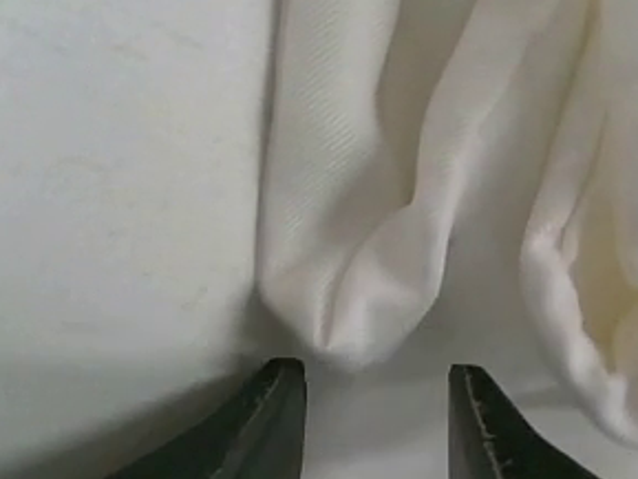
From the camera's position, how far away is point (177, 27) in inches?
4.86

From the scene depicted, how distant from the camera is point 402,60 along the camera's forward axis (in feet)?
0.48

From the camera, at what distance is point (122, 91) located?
0.12 m

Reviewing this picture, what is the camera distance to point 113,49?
0.381 ft

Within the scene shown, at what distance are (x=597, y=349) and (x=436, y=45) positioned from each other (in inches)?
2.28

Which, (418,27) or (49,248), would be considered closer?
(49,248)

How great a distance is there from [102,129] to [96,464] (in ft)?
0.15

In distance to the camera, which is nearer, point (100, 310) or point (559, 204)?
point (100, 310)

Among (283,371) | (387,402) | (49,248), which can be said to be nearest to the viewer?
(49,248)

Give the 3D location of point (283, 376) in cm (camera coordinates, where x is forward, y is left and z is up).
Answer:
(13.2, 0.5, -2.1)

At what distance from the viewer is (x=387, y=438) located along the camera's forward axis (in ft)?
0.57

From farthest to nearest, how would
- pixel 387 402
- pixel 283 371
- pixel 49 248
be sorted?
pixel 387 402 > pixel 283 371 > pixel 49 248

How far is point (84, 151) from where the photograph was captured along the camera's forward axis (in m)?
0.12

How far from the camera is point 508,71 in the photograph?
0.14 metres

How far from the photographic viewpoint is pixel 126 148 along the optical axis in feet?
0.39

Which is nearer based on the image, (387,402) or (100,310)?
(100,310)

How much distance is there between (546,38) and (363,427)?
0.260ft

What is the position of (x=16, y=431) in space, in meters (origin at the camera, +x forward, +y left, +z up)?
(0.112, 0.038, -0.024)

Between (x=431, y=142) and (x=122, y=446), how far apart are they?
2.60 inches

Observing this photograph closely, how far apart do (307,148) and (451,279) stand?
0.06 m

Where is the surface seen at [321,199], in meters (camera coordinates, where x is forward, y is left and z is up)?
(0.139, -0.001, 0.006)

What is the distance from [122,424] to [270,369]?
24 millimetres

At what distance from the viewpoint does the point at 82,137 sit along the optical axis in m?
0.11
